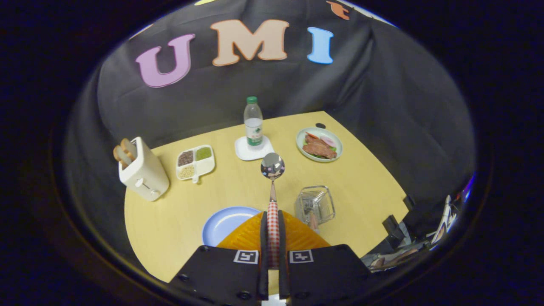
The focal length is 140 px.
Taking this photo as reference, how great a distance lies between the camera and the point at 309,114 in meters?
0.80

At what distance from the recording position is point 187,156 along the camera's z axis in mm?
474

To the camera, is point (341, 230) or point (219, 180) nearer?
point (341, 230)

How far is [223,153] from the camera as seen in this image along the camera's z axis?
20.59 inches

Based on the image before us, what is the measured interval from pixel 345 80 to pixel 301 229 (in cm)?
95.8

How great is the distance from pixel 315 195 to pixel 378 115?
734mm

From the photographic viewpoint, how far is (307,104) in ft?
2.53

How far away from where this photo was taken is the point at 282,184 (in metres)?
0.45

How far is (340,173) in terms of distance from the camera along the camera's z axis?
1.597 ft

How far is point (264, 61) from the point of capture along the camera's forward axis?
0.48 metres

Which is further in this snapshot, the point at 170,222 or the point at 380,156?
the point at 380,156

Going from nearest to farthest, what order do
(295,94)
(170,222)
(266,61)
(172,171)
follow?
(170,222), (172,171), (266,61), (295,94)

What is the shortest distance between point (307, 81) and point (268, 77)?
0.727 ft

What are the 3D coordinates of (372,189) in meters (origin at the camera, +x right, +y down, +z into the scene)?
(0.366, 0.133, 0.420)

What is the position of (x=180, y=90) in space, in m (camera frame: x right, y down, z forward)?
(-0.421, -0.352, 0.442)

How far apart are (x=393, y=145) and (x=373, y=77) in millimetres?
500

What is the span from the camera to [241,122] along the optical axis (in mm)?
725

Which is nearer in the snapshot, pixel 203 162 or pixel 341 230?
pixel 341 230

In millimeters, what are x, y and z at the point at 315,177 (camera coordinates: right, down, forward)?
(145, 75, 472)

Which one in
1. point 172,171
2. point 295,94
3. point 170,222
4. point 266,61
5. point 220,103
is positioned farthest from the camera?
point 295,94

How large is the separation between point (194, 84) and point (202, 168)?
42.5 centimetres

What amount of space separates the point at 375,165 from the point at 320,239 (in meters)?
0.60

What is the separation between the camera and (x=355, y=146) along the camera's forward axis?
604mm
